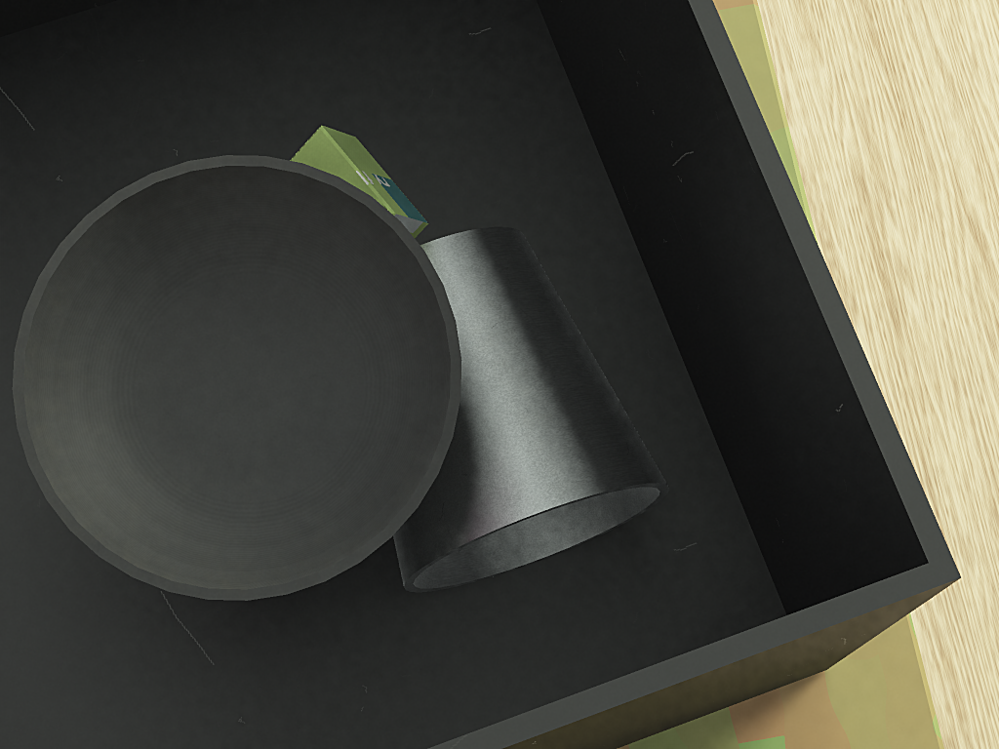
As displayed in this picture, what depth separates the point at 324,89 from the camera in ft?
2.307

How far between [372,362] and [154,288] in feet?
0.217

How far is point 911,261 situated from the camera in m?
1.512

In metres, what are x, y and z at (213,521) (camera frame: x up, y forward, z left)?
(-0.042, 0.588, 0.081)

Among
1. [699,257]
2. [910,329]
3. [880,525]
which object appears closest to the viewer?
[880,525]

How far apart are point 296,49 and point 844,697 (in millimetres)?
282

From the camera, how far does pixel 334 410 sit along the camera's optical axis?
23.43 inches

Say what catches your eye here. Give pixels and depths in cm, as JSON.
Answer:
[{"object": "cup", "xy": [520, 427], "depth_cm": 59.1}]

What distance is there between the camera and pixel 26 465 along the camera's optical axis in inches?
26.18

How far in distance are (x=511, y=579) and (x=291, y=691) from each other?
0.078 meters

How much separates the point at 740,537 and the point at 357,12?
0.726 feet

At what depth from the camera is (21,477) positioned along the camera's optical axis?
0.664 metres

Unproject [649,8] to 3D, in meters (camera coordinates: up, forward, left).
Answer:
(0.101, 0.574, -0.041)

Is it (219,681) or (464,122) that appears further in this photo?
(464,122)

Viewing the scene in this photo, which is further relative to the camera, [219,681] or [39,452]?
[219,681]

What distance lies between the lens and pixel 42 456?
1.871 feet

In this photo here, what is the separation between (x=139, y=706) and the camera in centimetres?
64.6

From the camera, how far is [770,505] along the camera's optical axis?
0.633 m
